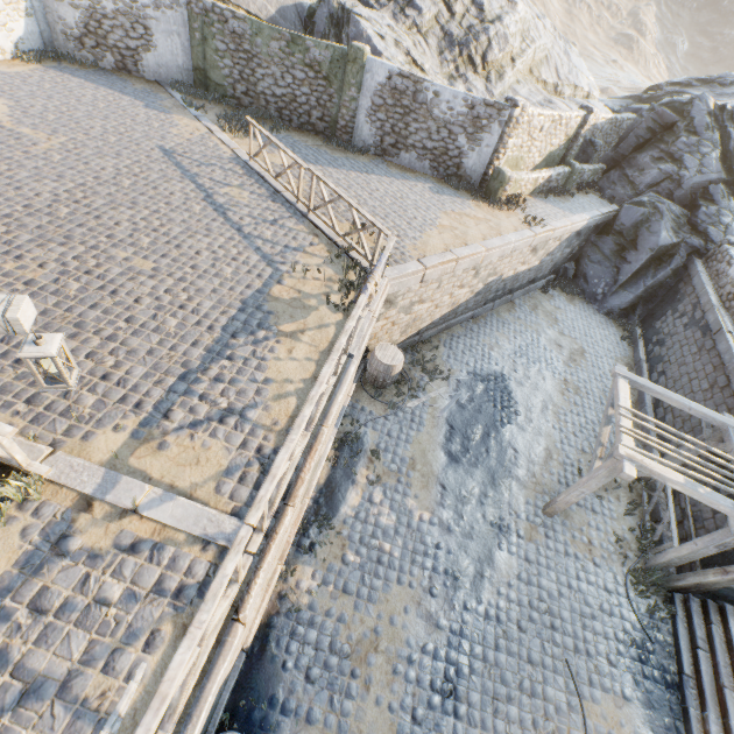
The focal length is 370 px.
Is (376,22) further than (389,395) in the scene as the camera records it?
Yes

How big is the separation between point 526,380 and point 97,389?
12350 mm

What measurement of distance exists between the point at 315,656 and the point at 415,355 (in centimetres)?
865

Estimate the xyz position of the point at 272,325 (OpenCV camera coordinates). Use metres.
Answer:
(-1.93, -0.84, 7.57)

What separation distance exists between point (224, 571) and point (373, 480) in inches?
233

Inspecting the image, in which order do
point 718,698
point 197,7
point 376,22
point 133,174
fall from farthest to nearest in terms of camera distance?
point 376,22 → point 197,7 → point 133,174 → point 718,698

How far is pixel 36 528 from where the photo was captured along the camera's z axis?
4441mm

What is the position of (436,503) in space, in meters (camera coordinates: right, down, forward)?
(1.74, 3.44, 9.34)

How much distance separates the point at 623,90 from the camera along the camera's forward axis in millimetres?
75884

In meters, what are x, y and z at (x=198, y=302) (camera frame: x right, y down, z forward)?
(-3.40, -1.30, 7.54)

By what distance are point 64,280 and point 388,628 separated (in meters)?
9.21

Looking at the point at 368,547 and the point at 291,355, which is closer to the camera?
the point at 291,355

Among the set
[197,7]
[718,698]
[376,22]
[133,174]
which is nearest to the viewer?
[718,698]

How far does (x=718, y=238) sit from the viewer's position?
15.8 metres

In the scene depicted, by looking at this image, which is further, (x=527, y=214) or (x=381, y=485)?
(x=527, y=214)

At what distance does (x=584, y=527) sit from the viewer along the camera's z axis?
9839 mm

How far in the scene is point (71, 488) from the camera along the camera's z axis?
4792mm

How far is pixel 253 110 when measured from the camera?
15022 millimetres

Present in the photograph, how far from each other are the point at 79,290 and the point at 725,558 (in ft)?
48.3

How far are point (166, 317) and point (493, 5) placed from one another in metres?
24.5

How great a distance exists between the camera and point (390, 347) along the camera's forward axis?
11176 mm

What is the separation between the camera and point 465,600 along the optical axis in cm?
800

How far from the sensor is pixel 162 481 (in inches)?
201
